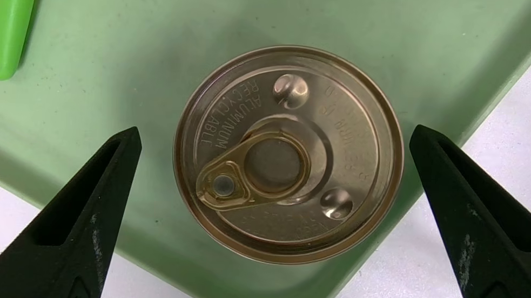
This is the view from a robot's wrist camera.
### How broad is the short round tin located at 289,147? Answer in a sentence.
To grasp the short round tin located at 289,147, the gripper must open about 0.073 metres.

### From this vantage point, how far off is the green tray located at 443,25? Answer in a sentence.
From where the picture was taken, the green tray located at 443,25 is about 0.126 metres away.

